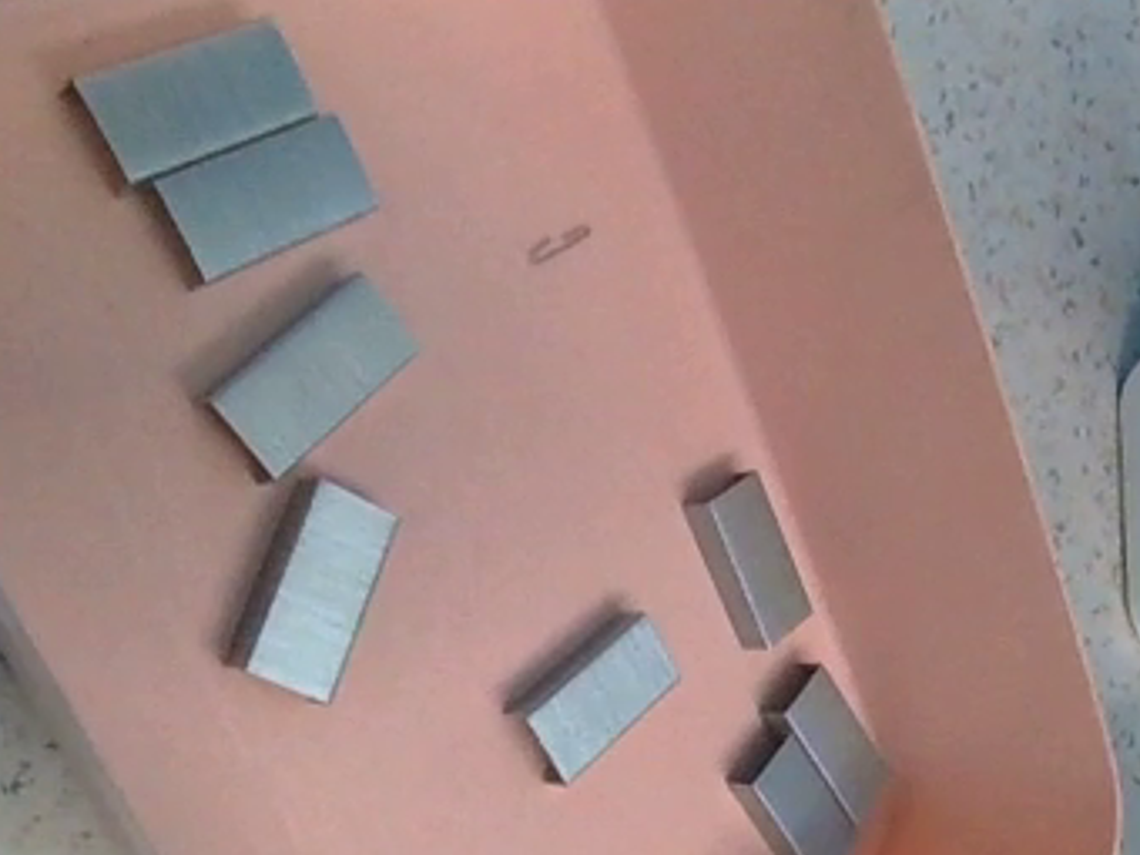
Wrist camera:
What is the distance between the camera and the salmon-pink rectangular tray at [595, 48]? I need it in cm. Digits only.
19.5
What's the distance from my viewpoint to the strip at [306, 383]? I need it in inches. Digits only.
6.4
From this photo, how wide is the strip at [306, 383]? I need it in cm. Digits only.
1.2
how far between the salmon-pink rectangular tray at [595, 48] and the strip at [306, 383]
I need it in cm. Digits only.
7.4
